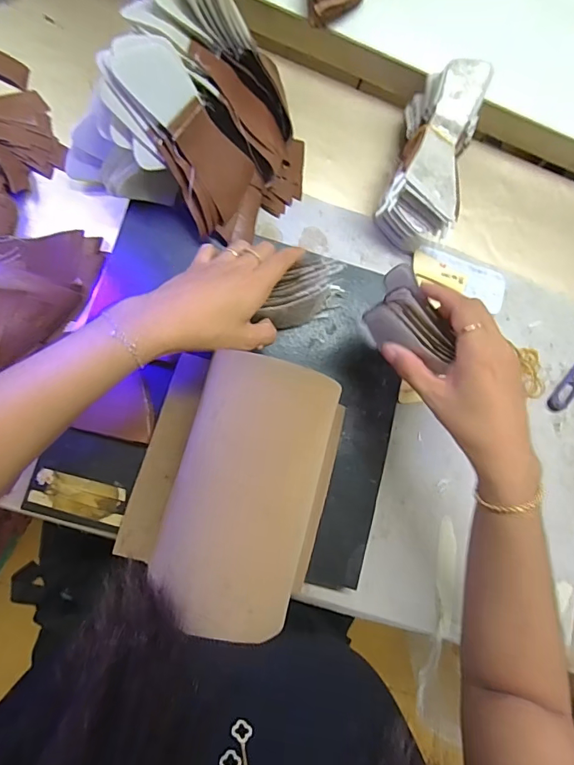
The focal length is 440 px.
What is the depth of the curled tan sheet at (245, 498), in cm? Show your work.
Edge pixels: (287, 361), (204, 637)
Real size: about 19.8 cm
Size in pixels = sqrt((287 - 204)^2 + (637 - 361)^2) = 288 px
Distance from the camera = focal length * real size / size in pixels = 440 * 19.8 / 288 = 30.2 cm
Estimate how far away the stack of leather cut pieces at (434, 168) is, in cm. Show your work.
Edge pixels: (461, 59), (406, 253)
Real size: about 20.6 cm
Size in pixels = sqrt((461 - 406)^2 + (253 - 59)^2) = 202 px
Distance from the camera = focal length * real size / size in pixels = 440 * 20.6 / 202 = 44.9 cm
